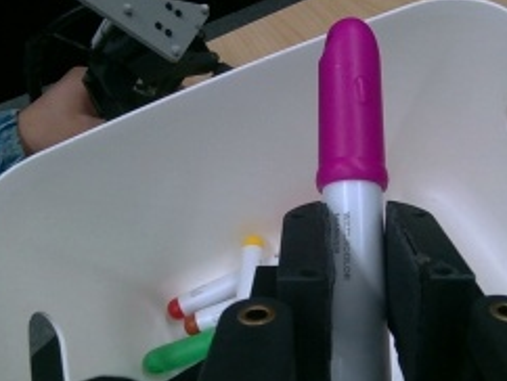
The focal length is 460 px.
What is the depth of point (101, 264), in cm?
25.5
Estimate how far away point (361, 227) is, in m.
0.10
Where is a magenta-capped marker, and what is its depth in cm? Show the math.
Location: (350, 107)
Edge pixels: (319, 103), (382, 103)
Apparent size = 382 - 319 = 63 px
Actual size ≈ 1.6 cm
Depth = focal length × actual size / apparent size = 460 × 1.6 / 63 = 11.7 cm
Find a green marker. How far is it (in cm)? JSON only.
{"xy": [181, 352], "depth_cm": 27.0}
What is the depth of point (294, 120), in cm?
24.6
